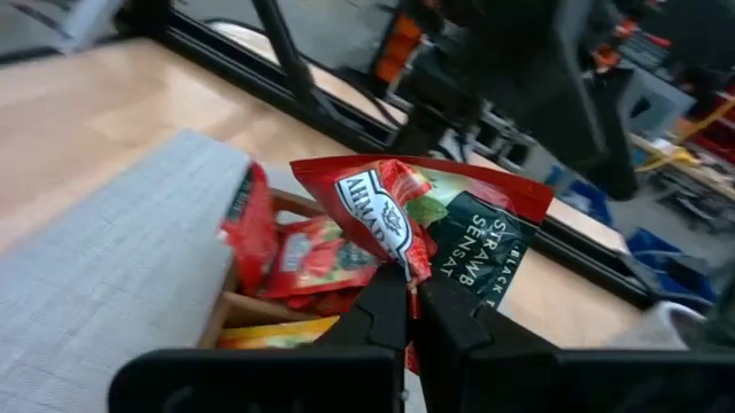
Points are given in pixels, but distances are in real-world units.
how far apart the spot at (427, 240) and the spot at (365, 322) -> ~4.6 cm
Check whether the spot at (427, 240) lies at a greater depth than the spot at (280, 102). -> No
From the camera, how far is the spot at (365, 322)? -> ~6.7 cm
